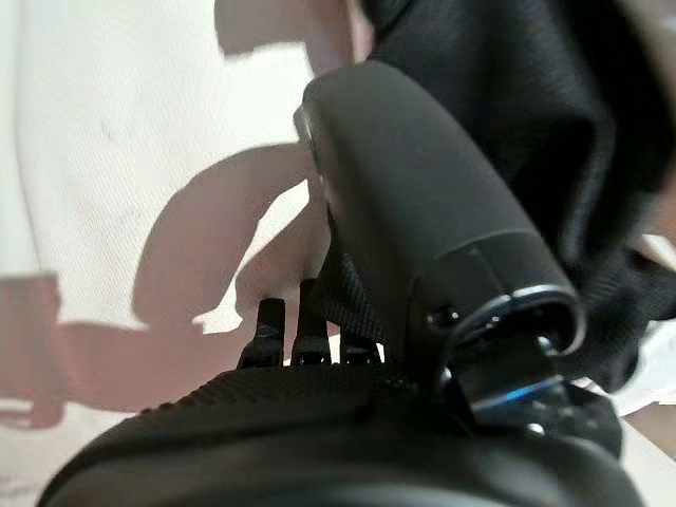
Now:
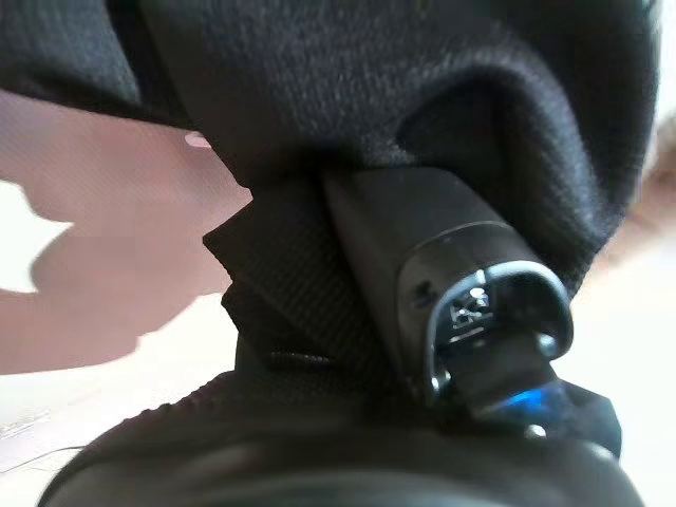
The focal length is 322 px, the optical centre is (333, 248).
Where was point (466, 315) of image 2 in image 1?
moved
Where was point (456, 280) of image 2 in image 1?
moved
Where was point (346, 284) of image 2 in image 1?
moved
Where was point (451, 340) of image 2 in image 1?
moved
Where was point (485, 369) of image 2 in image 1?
on the gripper
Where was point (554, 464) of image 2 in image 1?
on the gripper
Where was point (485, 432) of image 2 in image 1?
on the gripper
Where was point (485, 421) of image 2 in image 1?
on the gripper
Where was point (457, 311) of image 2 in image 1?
moved
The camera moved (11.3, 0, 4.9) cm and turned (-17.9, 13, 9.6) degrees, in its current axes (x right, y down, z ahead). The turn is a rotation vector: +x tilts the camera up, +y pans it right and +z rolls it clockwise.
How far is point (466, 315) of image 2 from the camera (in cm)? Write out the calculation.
In image 1: it moved, so can't triangulate
Estimated depth ~ 5.3 cm
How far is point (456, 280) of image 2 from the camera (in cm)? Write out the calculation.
In image 1: it moved, so can't triangulate
Estimated depth ~ 5.0 cm
